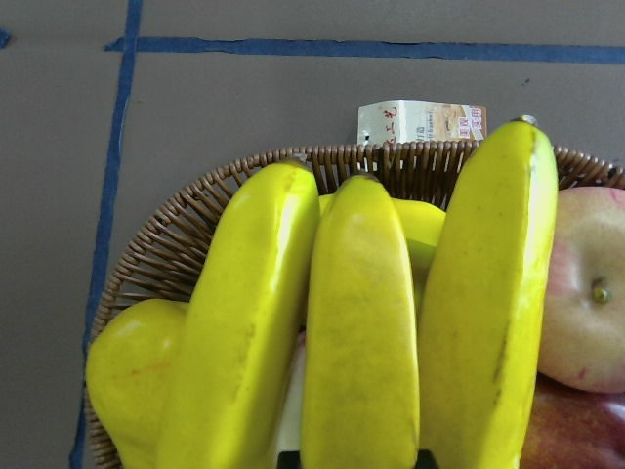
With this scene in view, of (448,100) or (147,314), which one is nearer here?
(147,314)

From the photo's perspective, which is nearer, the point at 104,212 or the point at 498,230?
the point at 498,230

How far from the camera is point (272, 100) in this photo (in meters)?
0.275

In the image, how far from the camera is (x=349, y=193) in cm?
16.6

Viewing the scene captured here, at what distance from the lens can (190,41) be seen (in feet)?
0.936

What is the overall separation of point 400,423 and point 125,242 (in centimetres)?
20.6

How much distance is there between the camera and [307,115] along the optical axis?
0.272 metres

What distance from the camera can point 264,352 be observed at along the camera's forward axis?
15.2cm

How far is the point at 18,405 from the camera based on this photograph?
0.913 ft

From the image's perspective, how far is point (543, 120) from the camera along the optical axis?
254 mm

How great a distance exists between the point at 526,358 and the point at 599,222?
6.3 centimetres

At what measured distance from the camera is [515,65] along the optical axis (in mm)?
259

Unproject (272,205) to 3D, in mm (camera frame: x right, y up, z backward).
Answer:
(-15, 10, -165)

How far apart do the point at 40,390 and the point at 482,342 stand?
0.870ft

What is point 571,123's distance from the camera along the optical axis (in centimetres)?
25.2

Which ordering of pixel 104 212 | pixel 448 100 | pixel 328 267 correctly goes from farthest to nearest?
pixel 104 212, pixel 448 100, pixel 328 267

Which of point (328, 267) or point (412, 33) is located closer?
point (328, 267)

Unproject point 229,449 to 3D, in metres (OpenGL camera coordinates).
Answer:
(-0.027, -0.071, -0.148)

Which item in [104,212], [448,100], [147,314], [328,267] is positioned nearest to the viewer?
[328,267]

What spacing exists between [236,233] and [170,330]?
5.9 cm

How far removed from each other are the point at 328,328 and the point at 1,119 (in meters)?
0.280

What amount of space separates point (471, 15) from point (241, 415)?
0.820 ft

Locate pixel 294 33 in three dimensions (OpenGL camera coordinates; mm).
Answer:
(-12, 122, -277)
